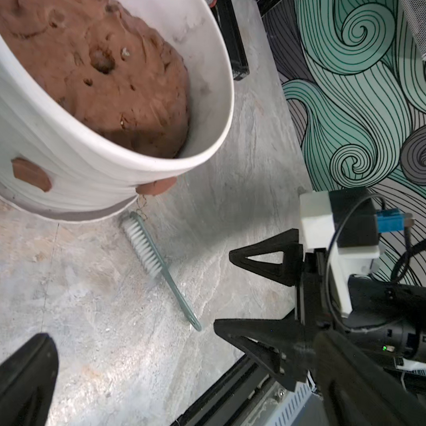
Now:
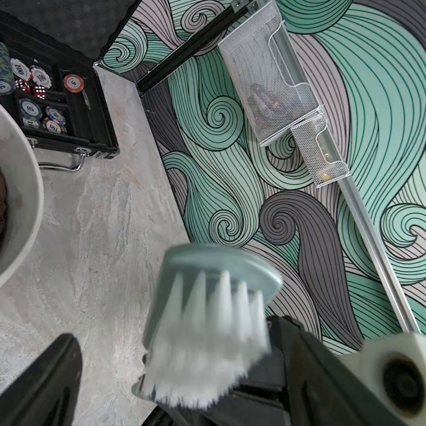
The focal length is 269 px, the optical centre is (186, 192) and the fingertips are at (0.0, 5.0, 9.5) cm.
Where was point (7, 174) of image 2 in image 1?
[191, 65]
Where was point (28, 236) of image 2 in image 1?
[228, 116]
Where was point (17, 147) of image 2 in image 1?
[207, 33]
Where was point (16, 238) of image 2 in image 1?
[209, 121]
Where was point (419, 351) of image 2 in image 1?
out of view
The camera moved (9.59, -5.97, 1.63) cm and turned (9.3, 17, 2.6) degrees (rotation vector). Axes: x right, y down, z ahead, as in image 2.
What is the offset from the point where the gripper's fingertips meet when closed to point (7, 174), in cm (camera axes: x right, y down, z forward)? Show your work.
In image 1: (191, 65)
Lens distortion: small
Corrected for the turn = (191, 65) rotated by (-9.3, -17, -2.6) degrees = (106, 113)
Parallax in x = 106 - 7 = 99 px
Pixels from centre = 106 - 186 = -80 px
Depth = (focal length * move right - pixels from centre * move ahead) / parallax = (269 * 9.59 - (-80) * 1.63) / 99 = (2579.71 - (-130.4)) / 99 = 2710.11 / 99 = 27.4 cm
Right of the camera = (x - centre x) * depth / focal length = (7 - 186) * 27.4 / 269 = -18.2 cm
Down from the camera = (y - centre y) * depth / focal length = (174 - 192) * 27.4 / 269 = -1.8 cm
Offset = (right, down, depth) - fingertips = (-18.2, -1.8, 27.4) - (0.0, 5.0, 9.5) = (-18.2, -6.8, 17.9) cm
If I closed now, would that point be between the fingertips? no
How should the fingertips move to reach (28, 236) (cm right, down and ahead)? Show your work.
In image 1: (228, 116)
Lens distortion: small
Corrected for the turn = (228, 116) rotated by (-9.3, -17, -2.6) degrees = (145, 162)
Parallax in x = 145 - 28 = 117 px
Pixels from centre = 145 - 186 = -41 px
Depth = (focal length * move right - pixels from centre * move ahead) / parallax = (269 * 9.59 - (-41) * 1.63) / 117 = (2579.71 - (-66.83)) / 117 = 2646.54 / 117 = 22.6 cm
Right of the camera ~ -13.3 cm
Down from the camera ~ 3.5 cm
Offset = (right, down, depth) - fingertips = (-13.3, 3.5, 22.6) - (0.0, 5.0, 9.5) = (-13.3, -1.5, 13.1) cm
If I closed now, would that point be between the fingertips? no
